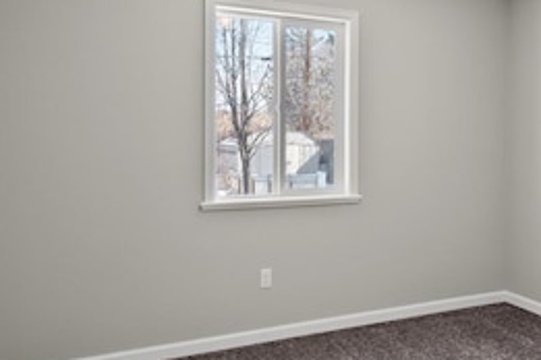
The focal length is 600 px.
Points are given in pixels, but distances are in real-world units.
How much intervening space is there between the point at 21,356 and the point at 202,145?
144cm

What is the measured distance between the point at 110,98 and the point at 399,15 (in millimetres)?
1999

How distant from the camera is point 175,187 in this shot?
357 cm

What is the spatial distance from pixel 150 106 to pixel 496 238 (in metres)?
2.72

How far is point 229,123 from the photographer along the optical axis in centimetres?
375

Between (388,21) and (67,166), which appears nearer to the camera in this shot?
(67,166)

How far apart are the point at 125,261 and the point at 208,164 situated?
2.32 feet

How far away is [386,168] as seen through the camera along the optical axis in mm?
4076

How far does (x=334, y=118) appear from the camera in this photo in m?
4.01

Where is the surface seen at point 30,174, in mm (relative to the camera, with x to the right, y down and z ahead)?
(-1219, -36, 3313)

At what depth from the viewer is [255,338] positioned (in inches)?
148

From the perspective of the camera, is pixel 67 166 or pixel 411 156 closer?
pixel 67 166

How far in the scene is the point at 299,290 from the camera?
3876 mm

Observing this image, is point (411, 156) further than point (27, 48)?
Yes

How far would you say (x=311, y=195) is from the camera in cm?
394

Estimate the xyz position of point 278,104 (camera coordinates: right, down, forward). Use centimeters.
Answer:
(7, -49, 383)

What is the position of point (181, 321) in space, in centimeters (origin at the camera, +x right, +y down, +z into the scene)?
(-49, 82, 362)

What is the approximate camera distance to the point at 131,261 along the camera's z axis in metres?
3.50

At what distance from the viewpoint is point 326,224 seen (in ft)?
12.9

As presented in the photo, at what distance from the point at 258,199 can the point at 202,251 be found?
1.49 ft

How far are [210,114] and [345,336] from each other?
1645 millimetres
